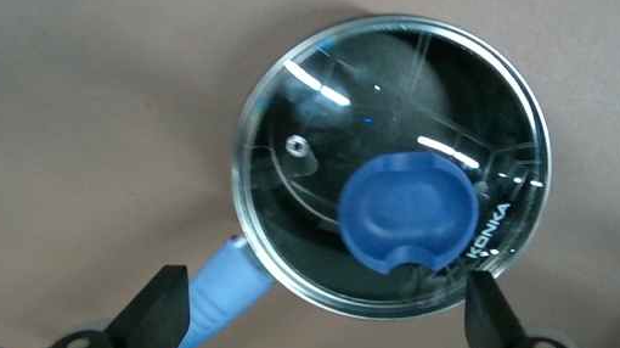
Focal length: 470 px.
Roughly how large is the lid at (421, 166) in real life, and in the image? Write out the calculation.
True span ≈ 16.6 cm
Edges: (234, 166), (548, 166)
Span in the image = 548 - 234 = 314 px
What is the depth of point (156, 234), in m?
0.34
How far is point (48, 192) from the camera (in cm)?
33.2
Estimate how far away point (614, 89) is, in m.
0.33
